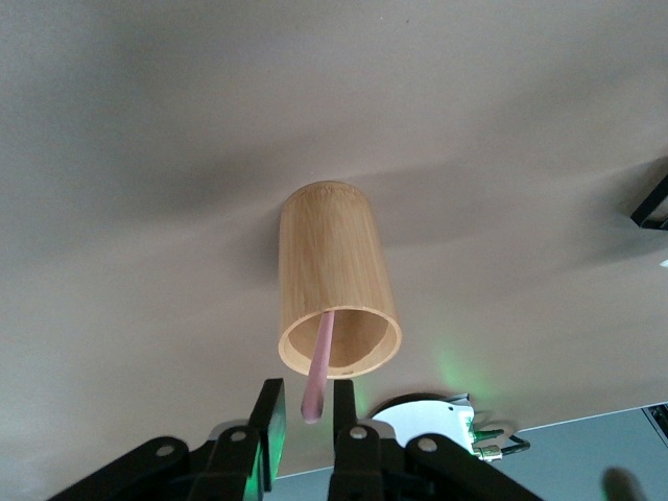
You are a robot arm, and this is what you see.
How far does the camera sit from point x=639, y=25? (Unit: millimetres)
Around 259 mm.
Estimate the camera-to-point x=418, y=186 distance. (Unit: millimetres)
Around 333 mm.
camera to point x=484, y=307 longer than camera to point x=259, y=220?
Yes.
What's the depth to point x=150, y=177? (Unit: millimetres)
Around 305 mm.
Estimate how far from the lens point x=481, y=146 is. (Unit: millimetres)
Around 312 mm.
